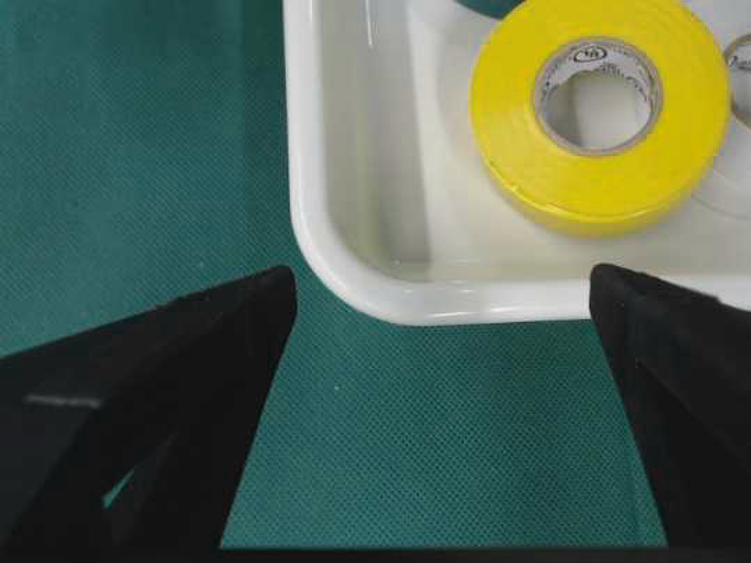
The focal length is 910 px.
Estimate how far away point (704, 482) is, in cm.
12.0
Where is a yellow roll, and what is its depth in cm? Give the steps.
Location: (620, 28)
Opposite edges: (510, 14), (689, 194)
Size in the image = √((689 − 510)² + (194 − 14)²) = 254 px
Actual size ≈ 7.7 cm
Distance = focal length × actual size ÷ size in the image = 910 × 7.7 ÷ 254 = 27.6 cm
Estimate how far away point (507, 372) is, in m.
0.268
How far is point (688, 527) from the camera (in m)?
0.116
